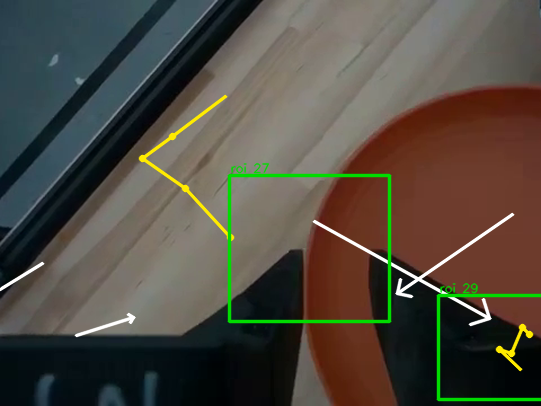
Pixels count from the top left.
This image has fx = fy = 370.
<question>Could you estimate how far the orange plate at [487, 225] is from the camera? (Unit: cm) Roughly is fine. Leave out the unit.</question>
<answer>20</answer>
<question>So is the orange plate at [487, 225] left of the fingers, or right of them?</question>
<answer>right</answer>
